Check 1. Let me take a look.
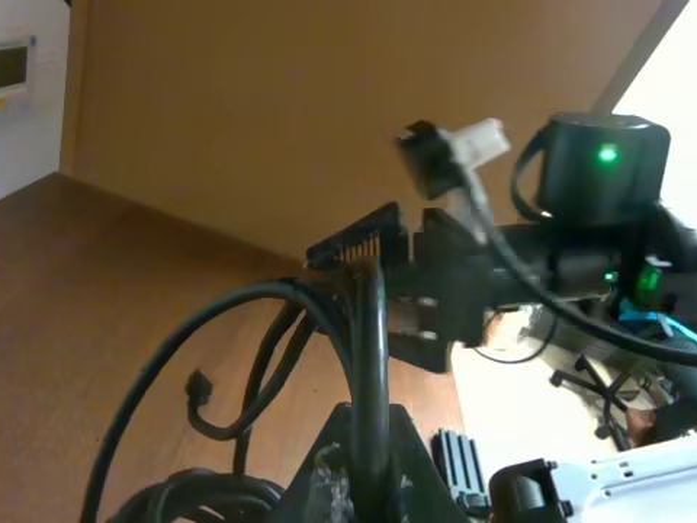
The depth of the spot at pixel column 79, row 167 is 92.4 cm.
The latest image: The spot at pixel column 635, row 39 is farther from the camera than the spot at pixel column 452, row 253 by 44.2 cm.
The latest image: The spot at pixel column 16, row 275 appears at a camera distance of 66.8 cm.
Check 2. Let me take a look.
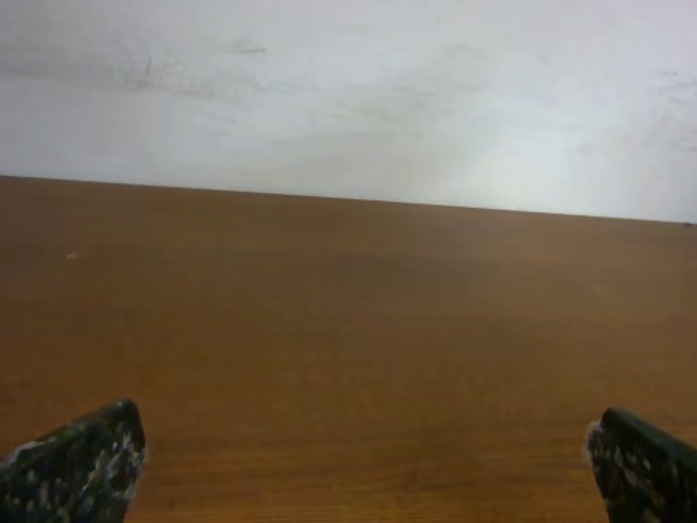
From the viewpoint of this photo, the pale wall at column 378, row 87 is 56.8 cm away.
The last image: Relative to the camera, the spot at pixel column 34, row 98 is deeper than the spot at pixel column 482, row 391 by 20.0 cm.
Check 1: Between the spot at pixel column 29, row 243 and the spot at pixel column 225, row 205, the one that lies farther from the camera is the spot at pixel column 225, row 205.
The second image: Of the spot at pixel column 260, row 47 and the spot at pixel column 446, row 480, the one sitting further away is the spot at pixel column 260, row 47.
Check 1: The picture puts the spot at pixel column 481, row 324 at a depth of 28.1 cm.
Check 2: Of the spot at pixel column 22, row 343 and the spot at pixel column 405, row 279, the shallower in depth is the spot at pixel column 22, row 343.
